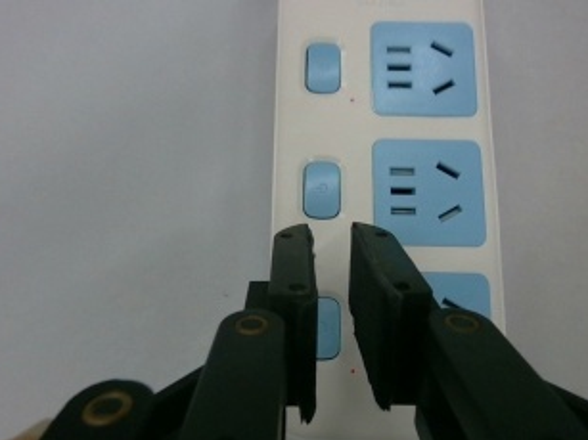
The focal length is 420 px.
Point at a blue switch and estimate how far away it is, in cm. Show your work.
Pixel: (320, 176)
Edges: (321, 161), (321, 219)
Size in pixels = 219 - 161 = 58 px
Real size ~ 1.9 cm
Depth = focal length * real size / size in pixels = 420 * 1.9 / 58 = 13.8 cm
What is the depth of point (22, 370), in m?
0.150
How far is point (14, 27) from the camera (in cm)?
17.6
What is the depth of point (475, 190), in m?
0.132
